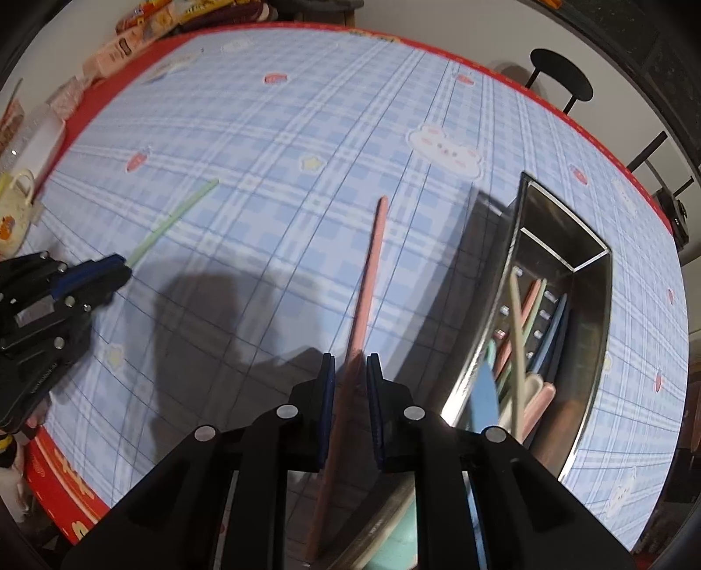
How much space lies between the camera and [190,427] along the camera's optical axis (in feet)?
0.385

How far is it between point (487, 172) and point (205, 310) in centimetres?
22.5

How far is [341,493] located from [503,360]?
0.116 metres

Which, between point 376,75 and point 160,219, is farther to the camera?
point 376,75

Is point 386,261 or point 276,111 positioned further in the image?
point 276,111

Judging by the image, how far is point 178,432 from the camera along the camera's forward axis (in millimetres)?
115

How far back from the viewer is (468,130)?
19.8 cm

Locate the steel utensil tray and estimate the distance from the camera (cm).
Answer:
(565, 262), 16.1 cm

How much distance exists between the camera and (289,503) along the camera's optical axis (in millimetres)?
109

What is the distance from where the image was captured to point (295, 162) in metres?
0.171

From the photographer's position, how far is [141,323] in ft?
0.431

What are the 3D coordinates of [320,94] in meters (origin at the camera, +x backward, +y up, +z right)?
(-0.199, 0.181, -0.026)

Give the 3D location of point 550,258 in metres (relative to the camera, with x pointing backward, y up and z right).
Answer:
(-0.162, 0.026, 0.154)

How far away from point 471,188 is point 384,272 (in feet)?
0.326

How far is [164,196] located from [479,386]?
0.233 m

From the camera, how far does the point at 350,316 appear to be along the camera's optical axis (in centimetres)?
14.2

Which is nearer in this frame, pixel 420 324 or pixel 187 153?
pixel 420 324

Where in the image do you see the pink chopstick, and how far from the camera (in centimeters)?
(370, 272), 14.9 centimeters

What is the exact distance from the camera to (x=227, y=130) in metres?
0.180
